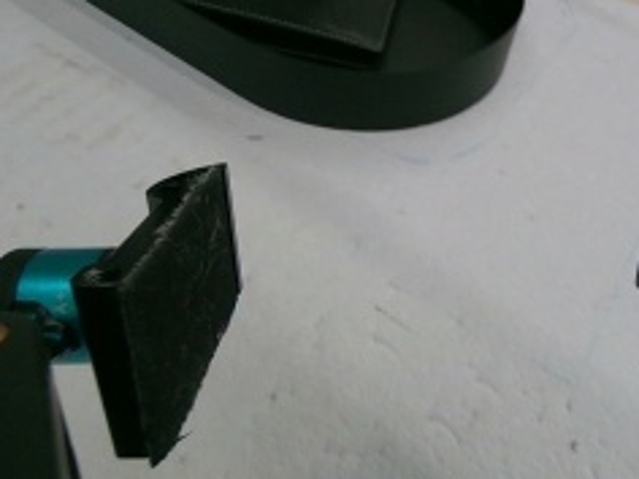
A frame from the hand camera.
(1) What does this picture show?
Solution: It shows a black gripper pad with a teal metallic part beside it, over a scuffed white surface with a dark, round-ended tray-like container at the top.
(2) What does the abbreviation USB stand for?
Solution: Universal Serial Bus
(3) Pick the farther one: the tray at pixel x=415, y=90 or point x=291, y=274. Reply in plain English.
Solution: Between the tray at pixel x=415, y=90 and point x=291, y=274, the one lying at greater depth is the tray at pixel x=415, y=90.
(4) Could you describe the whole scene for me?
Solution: A pale, marked surface fills most of the view. On the left is a black, scratched gripper pad attached to a shiny teal part. At the top, partly out of frame, is a dark container with a rounded end and a flat dark item inside it.
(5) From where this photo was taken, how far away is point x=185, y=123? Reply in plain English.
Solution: Relative to the camera, point x=185, y=123 sits at a depth of 24.1 cm.
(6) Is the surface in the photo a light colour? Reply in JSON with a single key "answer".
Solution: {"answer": "yes"}
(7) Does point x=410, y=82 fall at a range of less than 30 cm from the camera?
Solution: yep
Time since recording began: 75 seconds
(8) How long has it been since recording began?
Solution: It has been 75 seconds since recording began.
